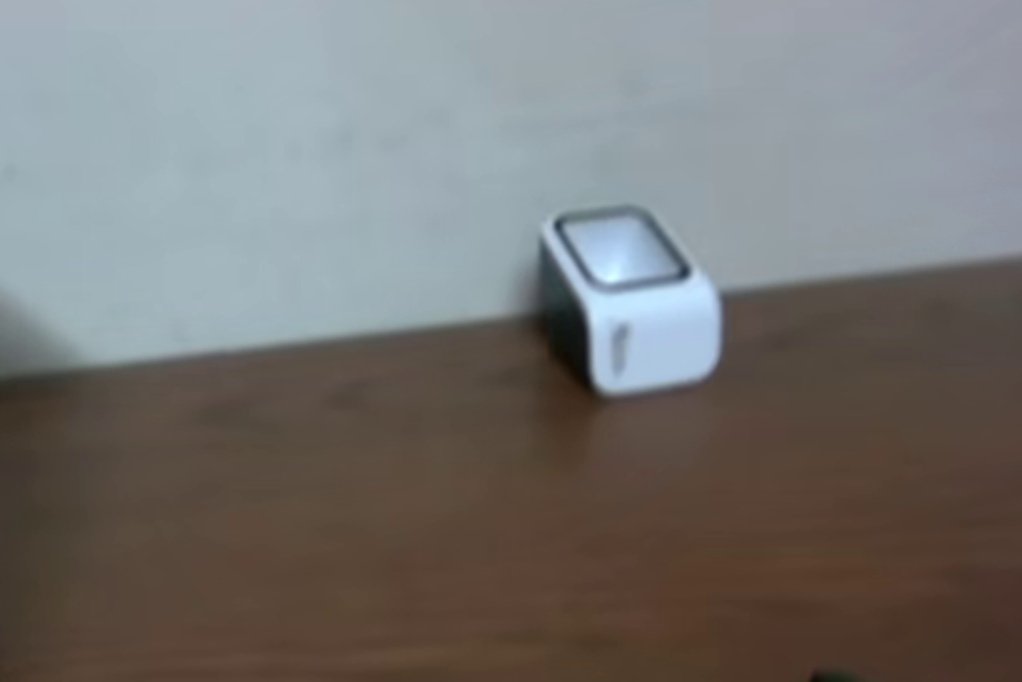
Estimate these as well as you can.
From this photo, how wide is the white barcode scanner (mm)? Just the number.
115
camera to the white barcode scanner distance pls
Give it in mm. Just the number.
496
